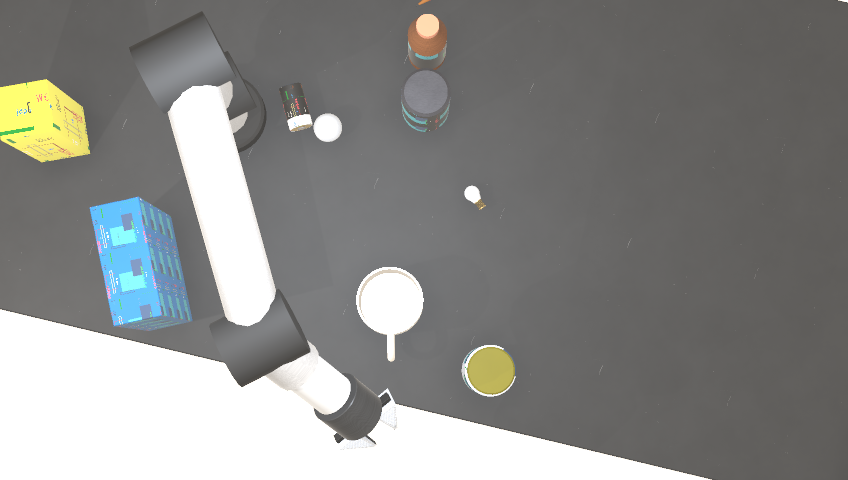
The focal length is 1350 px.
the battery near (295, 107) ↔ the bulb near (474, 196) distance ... 1 ft
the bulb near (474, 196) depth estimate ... 6 ft
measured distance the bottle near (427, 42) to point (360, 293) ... 1 ft
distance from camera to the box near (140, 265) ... 5 ft
